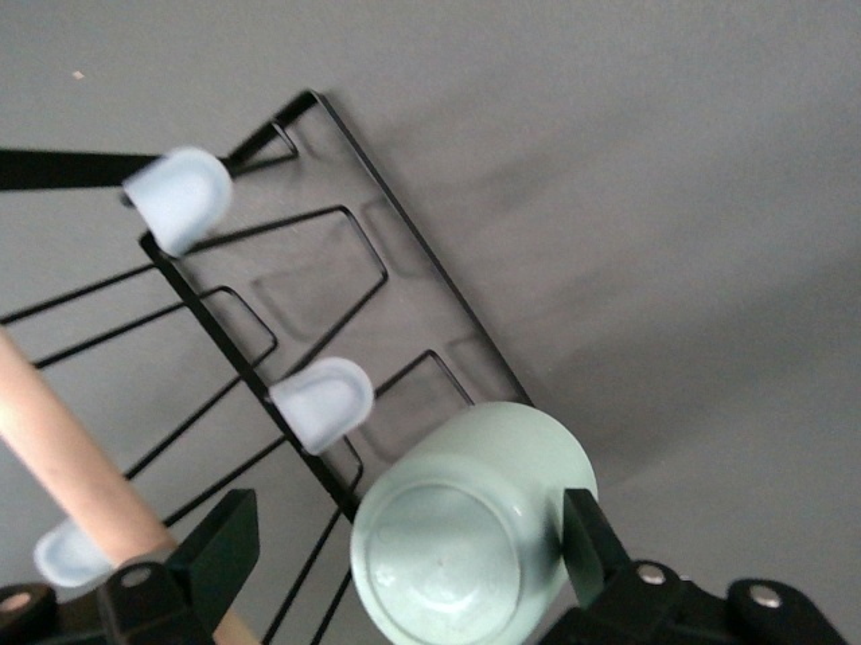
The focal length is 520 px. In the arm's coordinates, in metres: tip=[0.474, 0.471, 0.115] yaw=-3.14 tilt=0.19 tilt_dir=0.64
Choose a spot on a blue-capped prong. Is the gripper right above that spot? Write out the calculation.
Blue-capped prong: pixel (324, 401)
Spot straight below the gripper: (399, 513)
Offset right in the picture ≈ -0.015 m
Offset up in the picture ≈ 0.045 m
Picture right, in the arm's axes = (cos(yaw), sin(yaw)) = (cos(-3.14), sin(-3.14)) = (-1.000, -0.002)
Picture up, in the arm's axes = (-sin(yaw), cos(yaw)) = (0.002, -1.000)
Move = offset right × picture right + offset up × picture up = -0.015 × (-1.000, -0.002) + 0.045 × (0.002, -1.000) = (0.015, -0.045) m
Target = tip + move = (0.474, 0.471) + (0.015, -0.045) = (0.489, 0.426) m
Distance to move = √(0.015² + (-0.045)²) = 0.047 m
Lined up (within 0.02 m)? 0.047 ≥ 0.02, so no
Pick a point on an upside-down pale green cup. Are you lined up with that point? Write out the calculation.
Upside-down pale green cup: pixel (472, 538)
Spot straight below the gripper: (399, 513)
Offset right in the picture ≈ 0.024 m
Offset up in the picture ≈ 0.005 m (as if seen from straight overhead; perspective puts the point's pixel below the landing spot)
Picture right, in the arm's axes = (cos(yaw), sin(yaw)) = (cos(-3.14), sin(-3.14)) = (-1.000, -0.002)
Picture up, in the arm's axes = (-sin(yaw), cos(yaw)) = (0.002, -1.000)
Move = offset right × picture right + offset up × picture up = 0.024 × (-1.000, -0.002) + 0.005 × (0.002, -1.000) = (-0.024, -0.005) m
Target = tip + move = (0.474, 0.471) + (-0.024, -0.005) = (0.450, 0.466) m
Distance to move = √((-0.024)² + (-0.005)²) = 0.025 m
Lined up (within 0.02 m)? 0.025 ≥ 0.02, so no
